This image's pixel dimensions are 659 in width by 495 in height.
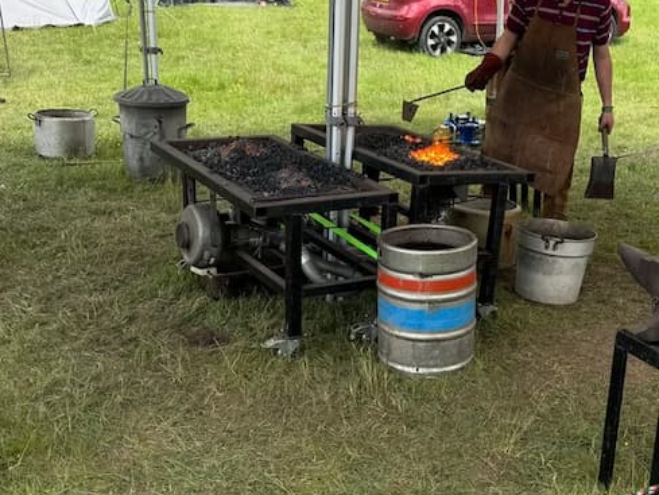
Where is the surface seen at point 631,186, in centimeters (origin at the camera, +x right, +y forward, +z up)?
(242, 721, 49)

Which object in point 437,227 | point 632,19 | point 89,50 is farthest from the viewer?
point 632,19

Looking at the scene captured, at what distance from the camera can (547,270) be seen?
189 inches

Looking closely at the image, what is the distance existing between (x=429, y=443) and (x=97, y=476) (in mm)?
1187

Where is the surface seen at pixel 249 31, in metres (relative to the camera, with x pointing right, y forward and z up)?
(-1.16, 14.25, 3.23)

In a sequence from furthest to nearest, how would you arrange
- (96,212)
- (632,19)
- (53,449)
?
1. (632,19)
2. (96,212)
3. (53,449)

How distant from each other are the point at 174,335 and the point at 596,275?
96.5 inches

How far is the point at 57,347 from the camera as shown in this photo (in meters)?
4.35

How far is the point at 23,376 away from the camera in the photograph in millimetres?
4039

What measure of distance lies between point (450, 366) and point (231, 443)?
1.06 m

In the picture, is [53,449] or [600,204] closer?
[53,449]

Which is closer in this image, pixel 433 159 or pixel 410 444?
pixel 410 444

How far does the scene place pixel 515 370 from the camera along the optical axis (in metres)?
4.10

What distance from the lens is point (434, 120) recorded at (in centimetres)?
974

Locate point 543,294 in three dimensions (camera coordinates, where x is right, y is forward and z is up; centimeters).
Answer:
(115, 485, -25)

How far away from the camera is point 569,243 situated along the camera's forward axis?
15.4ft

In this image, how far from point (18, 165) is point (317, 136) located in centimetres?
337

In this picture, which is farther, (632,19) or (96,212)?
(632,19)

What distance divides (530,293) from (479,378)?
1049 mm

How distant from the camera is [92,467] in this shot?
11.0 ft

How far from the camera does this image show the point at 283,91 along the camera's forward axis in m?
10.7

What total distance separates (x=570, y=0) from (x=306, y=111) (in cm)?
477

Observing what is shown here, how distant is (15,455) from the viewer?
3.41 meters
